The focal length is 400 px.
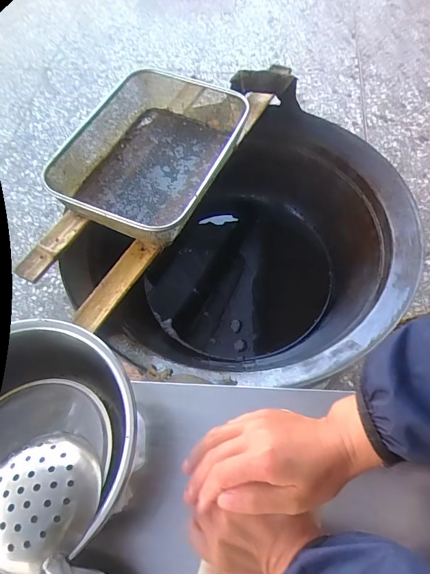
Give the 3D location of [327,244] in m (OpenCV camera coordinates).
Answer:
(0.235, -0.089, 0.825)

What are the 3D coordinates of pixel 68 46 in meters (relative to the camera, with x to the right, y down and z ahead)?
(-0.875, -1.436, 2.367)

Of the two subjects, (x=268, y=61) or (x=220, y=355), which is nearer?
(x=220, y=355)

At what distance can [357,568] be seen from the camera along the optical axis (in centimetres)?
24.7

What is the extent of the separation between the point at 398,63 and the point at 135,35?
1.47 metres

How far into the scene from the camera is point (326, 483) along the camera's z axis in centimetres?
29.3

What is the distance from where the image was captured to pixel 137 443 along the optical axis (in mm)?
399

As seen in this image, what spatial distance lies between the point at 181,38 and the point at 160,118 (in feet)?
5.75

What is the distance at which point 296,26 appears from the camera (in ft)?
6.95

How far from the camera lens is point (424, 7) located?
2.14m

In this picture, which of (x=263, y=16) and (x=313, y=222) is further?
(x=263, y=16)

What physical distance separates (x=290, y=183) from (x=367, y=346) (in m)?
0.42

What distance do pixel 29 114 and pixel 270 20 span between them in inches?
54.57

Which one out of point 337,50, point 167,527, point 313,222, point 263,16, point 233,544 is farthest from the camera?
point 263,16

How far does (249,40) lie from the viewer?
2.14 m

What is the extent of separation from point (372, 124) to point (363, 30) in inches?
26.91

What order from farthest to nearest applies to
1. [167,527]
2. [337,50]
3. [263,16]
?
[263,16], [337,50], [167,527]

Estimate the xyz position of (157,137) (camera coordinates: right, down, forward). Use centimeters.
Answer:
(-11.3, -29.5, 78.0)

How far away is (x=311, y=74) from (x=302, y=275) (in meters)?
1.32

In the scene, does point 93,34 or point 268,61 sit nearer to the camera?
point 268,61

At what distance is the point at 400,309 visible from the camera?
0.60m

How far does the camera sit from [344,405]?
0.33 m

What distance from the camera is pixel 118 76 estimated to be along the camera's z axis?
2.10 meters
